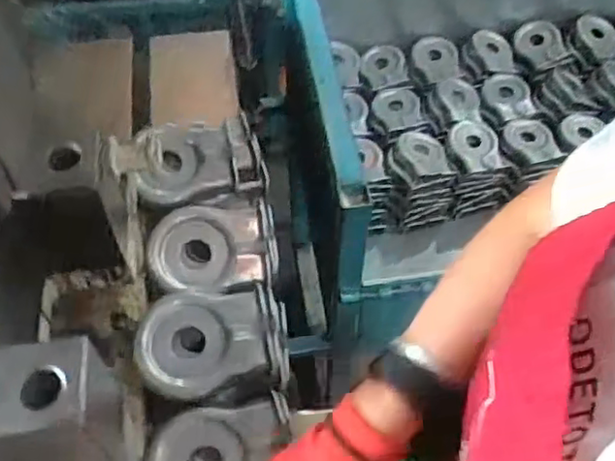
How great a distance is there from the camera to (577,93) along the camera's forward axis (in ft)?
3.783

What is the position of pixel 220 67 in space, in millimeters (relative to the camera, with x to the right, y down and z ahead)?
(-135, -255, 1026)

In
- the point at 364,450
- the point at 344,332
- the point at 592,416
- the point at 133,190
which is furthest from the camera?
the point at 344,332

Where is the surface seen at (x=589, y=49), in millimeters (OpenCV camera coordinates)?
(496, -318, 1158)

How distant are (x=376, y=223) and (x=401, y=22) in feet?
1.220

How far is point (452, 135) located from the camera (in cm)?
116.9

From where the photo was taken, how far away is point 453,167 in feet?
3.674

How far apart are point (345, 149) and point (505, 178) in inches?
11.01

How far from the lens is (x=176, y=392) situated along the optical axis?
56.7 cm

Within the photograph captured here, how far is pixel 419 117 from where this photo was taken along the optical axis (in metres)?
1.184

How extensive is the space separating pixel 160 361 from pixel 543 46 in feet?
3.059

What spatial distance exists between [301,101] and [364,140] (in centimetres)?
25.1

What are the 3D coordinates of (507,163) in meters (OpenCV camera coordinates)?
(0.336, -0.113, 1.103)

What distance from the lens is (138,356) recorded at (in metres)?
0.584

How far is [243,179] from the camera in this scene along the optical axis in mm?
740

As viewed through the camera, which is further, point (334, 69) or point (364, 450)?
point (334, 69)

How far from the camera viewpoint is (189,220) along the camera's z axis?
0.658m

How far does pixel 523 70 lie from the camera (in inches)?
46.34

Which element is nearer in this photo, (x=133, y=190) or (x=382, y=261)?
(x=133, y=190)

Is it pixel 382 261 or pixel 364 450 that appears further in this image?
pixel 382 261

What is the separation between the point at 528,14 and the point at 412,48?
0.693 ft

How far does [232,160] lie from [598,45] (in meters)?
0.787

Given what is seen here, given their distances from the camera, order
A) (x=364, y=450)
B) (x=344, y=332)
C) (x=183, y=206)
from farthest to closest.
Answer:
(x=344, y=332)
(x=183, y=206)
(x=364, y=450)
